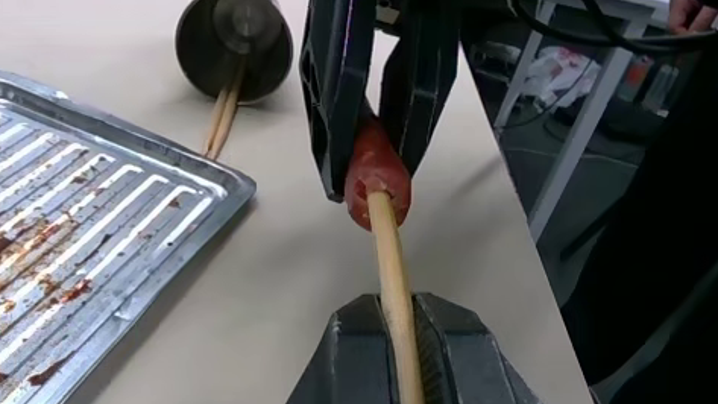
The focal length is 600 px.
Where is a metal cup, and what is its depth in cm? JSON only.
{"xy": [234, 23], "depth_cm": 31.8}
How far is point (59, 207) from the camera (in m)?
0.220
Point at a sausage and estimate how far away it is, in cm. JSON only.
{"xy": [375, 169], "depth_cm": 13.8}
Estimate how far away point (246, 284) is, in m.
0.206
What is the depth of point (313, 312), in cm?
20.2
